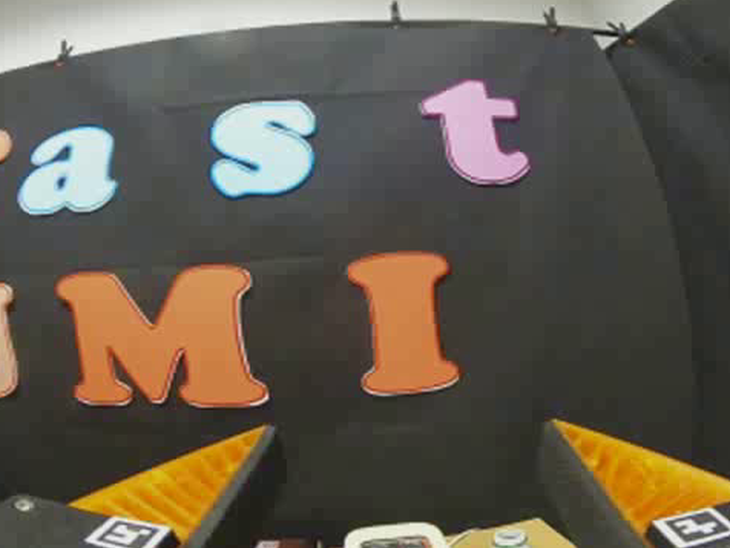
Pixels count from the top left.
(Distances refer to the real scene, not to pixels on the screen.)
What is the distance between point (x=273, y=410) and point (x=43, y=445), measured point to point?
They're about 45.1 cm apart.
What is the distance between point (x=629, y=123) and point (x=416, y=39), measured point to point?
They're about 49.2 cm apart.
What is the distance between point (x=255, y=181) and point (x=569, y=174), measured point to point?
They're about 57.8 cm apart.
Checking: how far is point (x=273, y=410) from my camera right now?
The depth is 76.1 cm.
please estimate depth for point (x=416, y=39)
The depth is 90.0 cm.
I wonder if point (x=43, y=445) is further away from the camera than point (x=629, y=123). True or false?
false
